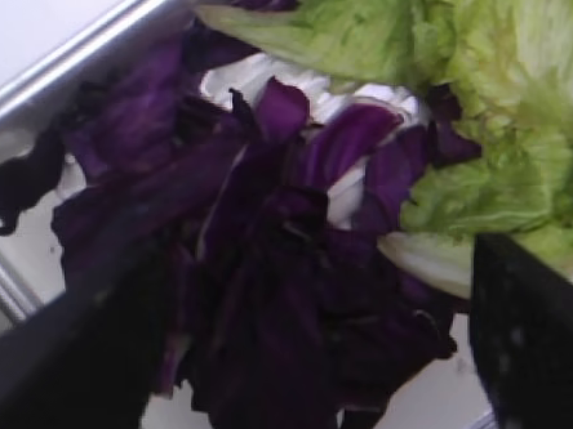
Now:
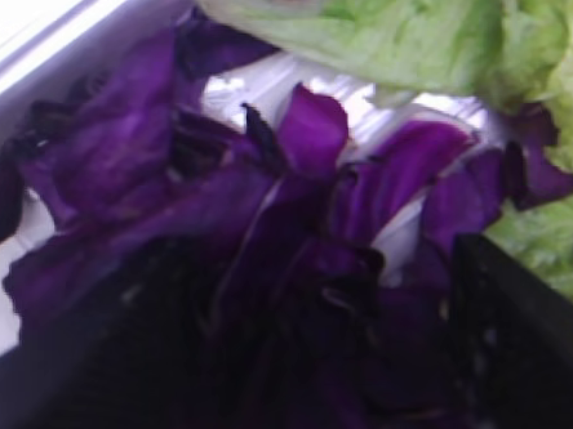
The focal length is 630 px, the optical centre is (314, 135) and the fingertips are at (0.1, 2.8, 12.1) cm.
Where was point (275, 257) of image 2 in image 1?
[249, 201]
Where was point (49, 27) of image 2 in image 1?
[94, 31]
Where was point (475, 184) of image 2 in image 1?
[405, 153]
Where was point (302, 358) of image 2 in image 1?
[270, 275]
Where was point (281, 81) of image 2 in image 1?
[260, 75]
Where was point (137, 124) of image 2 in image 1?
[152, 101]
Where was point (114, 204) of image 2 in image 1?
[134, 159]
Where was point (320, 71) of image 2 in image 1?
[288, 68]
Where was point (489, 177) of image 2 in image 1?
[416, 148]
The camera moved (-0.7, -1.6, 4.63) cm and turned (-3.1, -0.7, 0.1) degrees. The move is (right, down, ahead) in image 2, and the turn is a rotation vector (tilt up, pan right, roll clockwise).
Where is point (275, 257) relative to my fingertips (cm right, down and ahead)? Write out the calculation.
Match in image 1: (249, 201)
Lens distortion: small
Corrected for the turn = (249, 201) rotated by (3.1, 0.7, -0.1) degrees = (257, 167)
Disparity in y = 167 - 257 = -90 px
Pixels from centre = 167 - 135 = 32 px
Depth = (focal length * move down - pixels from centre * move ahead) / disparity = (630 * (-1.6) - 32 * 4.63) / (-90) = (-1008 - 148.16) / (-90) = -1156.16 / (-90) = 12.8 cm
Right of the camera = (x - centre x) * depth / focal length = (275 - 314) * 12.8 / 630 = -0.8 cm
Down from the camera = (y - centre y) * depth / focal length = (257 - 135) * 12.8 / 630 = 2.5 cm
Offset = (right, down, depth) - fingertips = (-0.8, 2.5, 12.8) - (0.1, 2.8, 12.1) = (-0.9, -0.3, 0.7) cm
Would closing now pinch that exact spot? maybe
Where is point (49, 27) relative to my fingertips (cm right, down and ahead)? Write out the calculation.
Match in image 1: (94, 31)
Lens distortion: small
Corrected for the turn = (94, 31) rotated by (3.1, 0.7, -0.1) degrees = (100, -3)
Disparity in x = 100 - 49 = 51 px
Pixels from centre = 100 - 314 = -214 px
Depth = (focal length * move right - pixels from centre * move ahead) / disparity = (630 * (-0.7) - (-214) * 4.63) / 51 = (-441 - (-990.82)) / 51 = 549.82 / 51 = 10.8 cm
Right of the camera = (x - centre x) * depth / focal length = (49 - 314) * 10.8 / 630 = -4.5 cm
Down from the camera = (y - centre y) * depth / focal length = (27 - 135) * 10.8 / 630 = -1.9 cm
Offset = (right, down, depth) - fingertips = (-4.5, -1.9, 10.8) - (0.1, 2.8, 12.1) = (-4.6, -4.7, -1.3) cm
Would closing now pinch that exact spot? no
